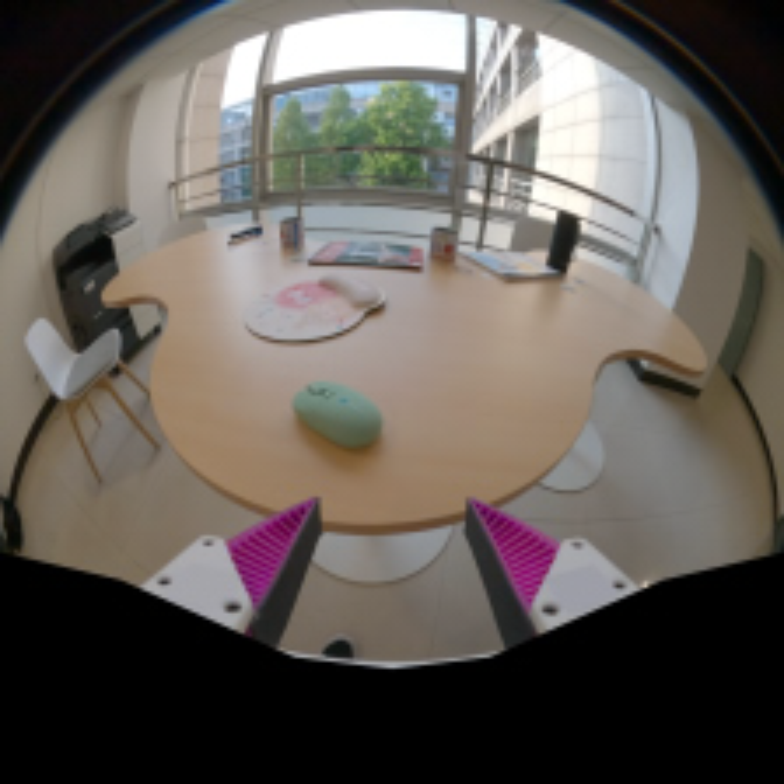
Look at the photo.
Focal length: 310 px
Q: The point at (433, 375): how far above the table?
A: Its height is 0.000 metres.
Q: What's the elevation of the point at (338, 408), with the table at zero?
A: Its height is 0.031 metres.
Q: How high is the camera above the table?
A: It's 0.245 metres up.
